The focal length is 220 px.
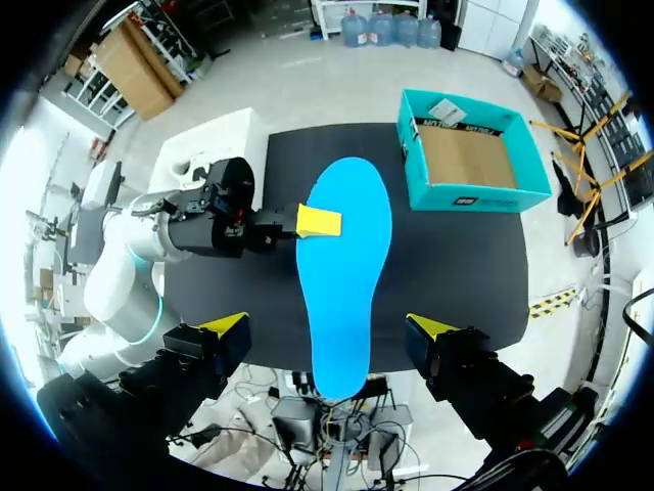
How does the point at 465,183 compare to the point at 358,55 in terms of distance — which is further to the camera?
the point at 358,55

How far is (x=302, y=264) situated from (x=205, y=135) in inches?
24.04

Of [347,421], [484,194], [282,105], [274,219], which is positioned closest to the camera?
[274,219]

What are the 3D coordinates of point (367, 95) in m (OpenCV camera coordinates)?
(0.336, -1.221, 1.510)

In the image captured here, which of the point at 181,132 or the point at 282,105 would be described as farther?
the point at 181,132

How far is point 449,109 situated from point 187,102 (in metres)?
2.946

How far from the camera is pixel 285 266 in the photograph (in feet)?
1.785

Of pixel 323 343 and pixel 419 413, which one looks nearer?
pixel 323 343

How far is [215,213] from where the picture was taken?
17.3 cm

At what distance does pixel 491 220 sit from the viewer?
486mm

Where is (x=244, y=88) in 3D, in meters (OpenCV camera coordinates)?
(-0.879, -1.614, 1.762)

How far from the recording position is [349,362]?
18.7 centimetres

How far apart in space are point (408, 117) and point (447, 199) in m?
0.217

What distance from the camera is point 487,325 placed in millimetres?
438

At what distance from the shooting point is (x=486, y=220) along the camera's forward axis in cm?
48.8

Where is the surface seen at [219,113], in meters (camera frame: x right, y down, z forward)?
(-1.111, -1.307, 1.738)

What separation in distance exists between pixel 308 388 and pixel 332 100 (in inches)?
81.99

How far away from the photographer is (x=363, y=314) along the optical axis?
187 mm

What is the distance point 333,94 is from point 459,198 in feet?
5.379

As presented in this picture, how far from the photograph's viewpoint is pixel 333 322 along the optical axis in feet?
0.615

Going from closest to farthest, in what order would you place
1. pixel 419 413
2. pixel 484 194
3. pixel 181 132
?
pixel 484 194 → pixel 419 413 → pixel 181 132

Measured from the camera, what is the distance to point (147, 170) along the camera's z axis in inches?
70.46

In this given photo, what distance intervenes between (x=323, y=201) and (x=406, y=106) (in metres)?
0.415
